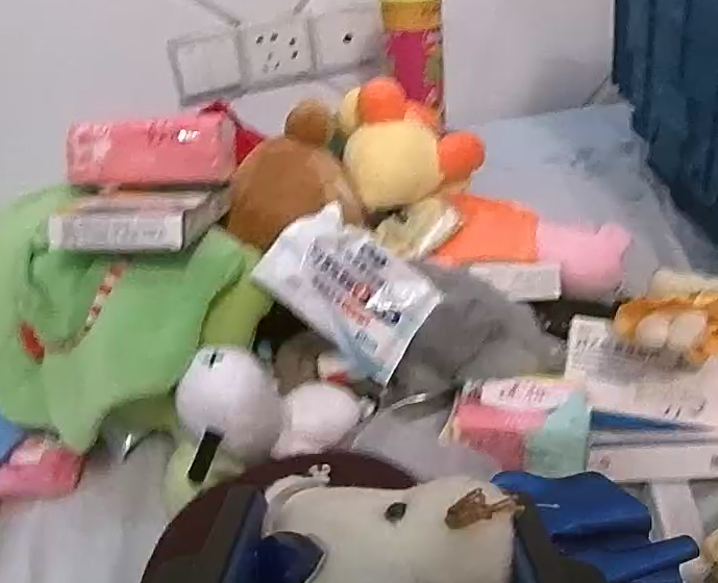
The point at (554,154) — depth, in metres? 0.741
How far does the camera sit from the point at (564,66), in metres? 0.841
Judging from the image, how far is the point at (415,222) from the point at (95,156), in metres? 0.241
ok so the point at (415,222) and the point at (95,156), which one is further away from the camera in this shot point at (415,222)
Which is nearer in depth, the point at (38,389) or the point at (472,122)? point at (38,389)
